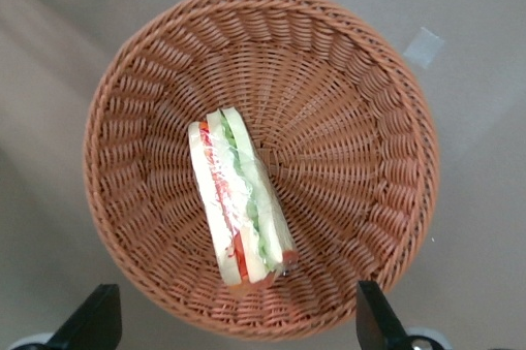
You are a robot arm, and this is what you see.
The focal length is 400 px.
### For the sentence 'the basket at (x=138, y=94) is ___ than the sandwich at (x=238, y=196)', which word would give a wrong statement, bigger or smaller?
smaller

### Would a sticker reading 'bigger of the pair' be misplaced if it went on the basket at (x=138, y=94) rather than the sandwich at (x=238, y=196)?
no

### After flipping this image so top swaps with bottom, is the basket at (x=138, y=94) on the right or left?
left

### Would rotating the camera to the left push the basket at (x=138, y=94) further from the centre of view?
no

